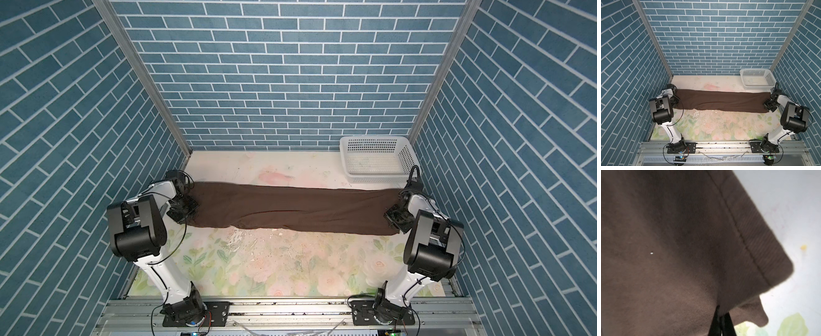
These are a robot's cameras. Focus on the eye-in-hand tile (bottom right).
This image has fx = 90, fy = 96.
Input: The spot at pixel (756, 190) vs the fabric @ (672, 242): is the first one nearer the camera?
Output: Yep.
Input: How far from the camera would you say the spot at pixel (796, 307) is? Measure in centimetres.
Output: 8.9
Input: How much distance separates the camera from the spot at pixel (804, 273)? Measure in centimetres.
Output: 7.7
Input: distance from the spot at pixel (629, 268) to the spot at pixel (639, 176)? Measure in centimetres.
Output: 8.5
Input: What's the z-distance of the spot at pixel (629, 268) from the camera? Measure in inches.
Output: 4.3
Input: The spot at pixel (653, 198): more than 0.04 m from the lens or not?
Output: Yep.
